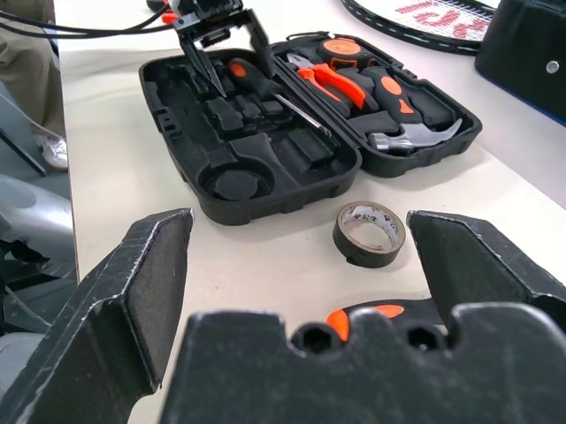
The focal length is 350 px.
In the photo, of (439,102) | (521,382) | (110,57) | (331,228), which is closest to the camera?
(521,382)

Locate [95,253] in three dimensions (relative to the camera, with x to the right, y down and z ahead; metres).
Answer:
(-0.127, 0.030, 0.241)

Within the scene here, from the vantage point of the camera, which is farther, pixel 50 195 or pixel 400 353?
pixel 50 195

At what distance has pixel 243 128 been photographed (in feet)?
1.056

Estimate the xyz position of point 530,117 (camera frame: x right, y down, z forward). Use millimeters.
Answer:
(300, -111, 412)

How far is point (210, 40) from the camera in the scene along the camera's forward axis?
364mm

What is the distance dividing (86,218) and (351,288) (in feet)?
0.659

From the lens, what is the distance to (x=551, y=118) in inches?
16.23

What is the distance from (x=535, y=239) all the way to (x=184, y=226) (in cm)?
29.1

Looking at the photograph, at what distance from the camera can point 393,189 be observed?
303 millimetres

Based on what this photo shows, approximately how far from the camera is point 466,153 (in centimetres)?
34.7

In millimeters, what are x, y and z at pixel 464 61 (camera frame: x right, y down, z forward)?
(275, -221, 512)

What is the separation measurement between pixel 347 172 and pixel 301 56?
22.7 centimetres

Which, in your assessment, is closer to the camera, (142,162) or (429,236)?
(429,236)

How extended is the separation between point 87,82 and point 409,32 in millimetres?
457

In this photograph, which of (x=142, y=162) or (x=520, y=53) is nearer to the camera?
(x=142, y=162)

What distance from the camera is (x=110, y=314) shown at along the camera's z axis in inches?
2.28

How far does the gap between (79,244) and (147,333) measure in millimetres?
215

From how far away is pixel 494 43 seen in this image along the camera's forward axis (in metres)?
0.447

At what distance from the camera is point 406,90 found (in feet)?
1.221

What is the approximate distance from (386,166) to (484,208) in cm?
9.1

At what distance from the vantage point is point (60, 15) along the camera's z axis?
0.518m

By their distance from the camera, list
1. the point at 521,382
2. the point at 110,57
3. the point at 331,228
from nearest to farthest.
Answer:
the point at 521,382 < the point at 331,228 < the point at 110,57
